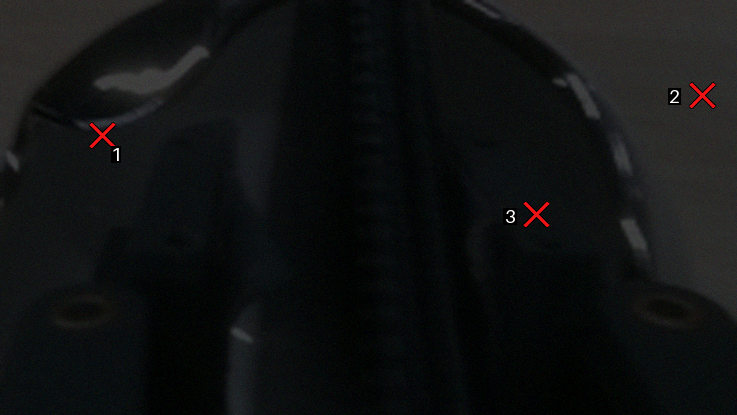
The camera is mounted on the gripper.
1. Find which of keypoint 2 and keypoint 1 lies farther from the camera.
Keypoint 2.
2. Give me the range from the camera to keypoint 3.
85 mm.
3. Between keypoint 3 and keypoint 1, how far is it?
100 mm.
